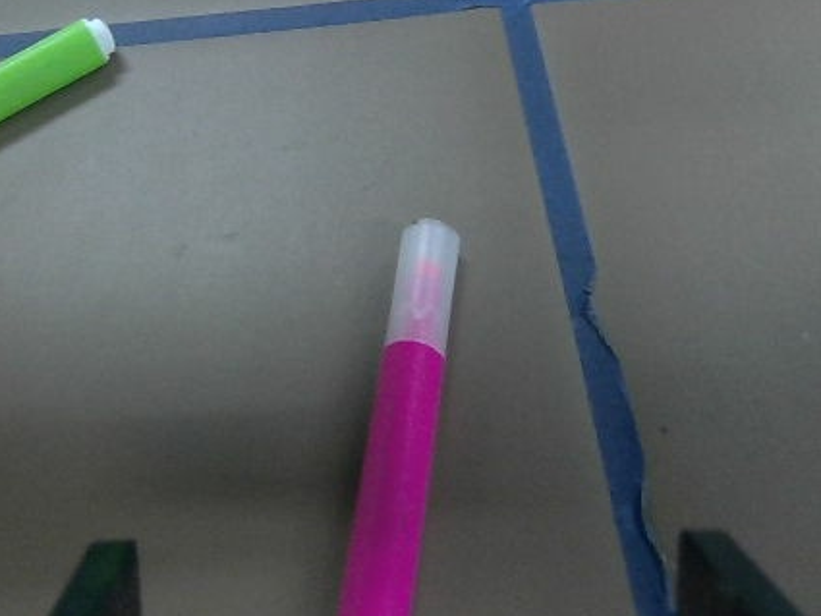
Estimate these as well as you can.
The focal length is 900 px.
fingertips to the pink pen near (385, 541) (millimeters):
41
